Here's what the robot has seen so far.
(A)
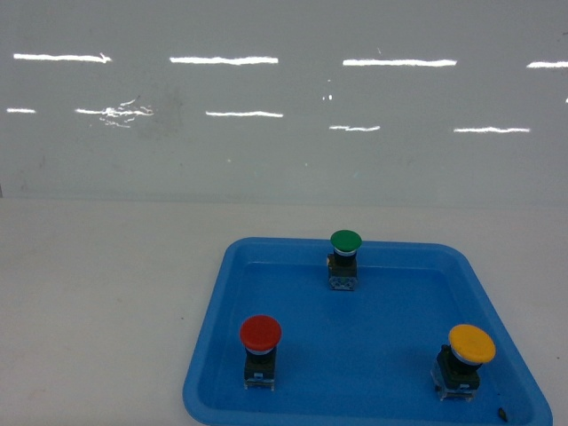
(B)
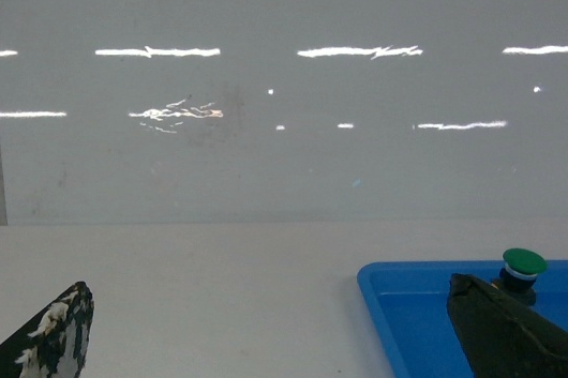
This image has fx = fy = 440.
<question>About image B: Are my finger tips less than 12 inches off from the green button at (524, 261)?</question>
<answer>Nope.</answer>
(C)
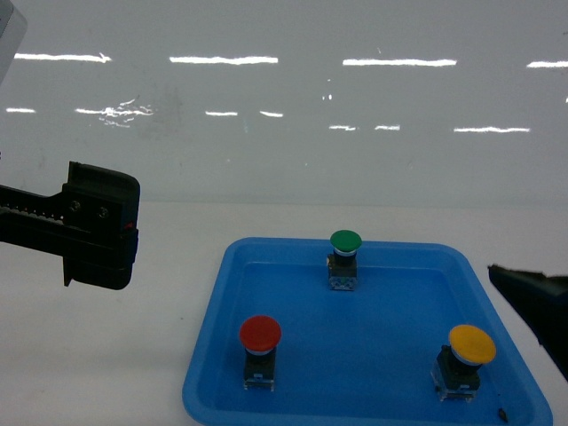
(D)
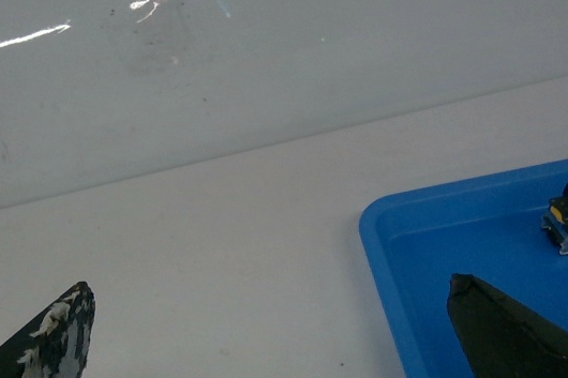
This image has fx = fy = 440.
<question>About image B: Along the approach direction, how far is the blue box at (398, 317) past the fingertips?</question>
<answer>10 inches.</answer>
